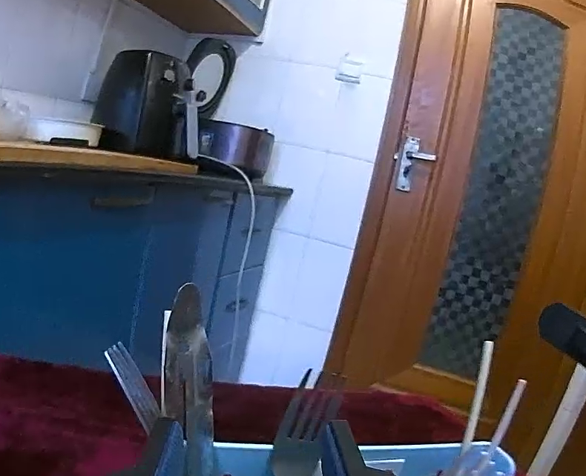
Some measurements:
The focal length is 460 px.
Is the distance from the camera to the metal knife seen at (193, 391) smaller than the distance from the camera to the spot at (450, 218)? Format: JSON
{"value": true}
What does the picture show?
A kitchen seen from behind a light blue container of upright cutlery, with blue cabinets and a wooden door in the background.
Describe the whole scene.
In the foreground, forks, other metal cutlery and thin pale sticks stand up in a light blue container, with a dark red cloth behind it. Further back, blue cabinets support a counter holding a black appliance and a dark pot. To the right are a white tiled wall and a brown wooden door with a patterned glass panel.
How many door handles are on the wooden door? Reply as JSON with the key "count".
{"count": 1}
How far do you reckon the spot at (186, 12) is from the metal knife seen at (193, 391) (feet)? Format: JSON
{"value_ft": 4.9}
Give me the range from the camera to the fork seen at (304, 436). Measure in feet. Format: JSON
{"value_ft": 0.6}
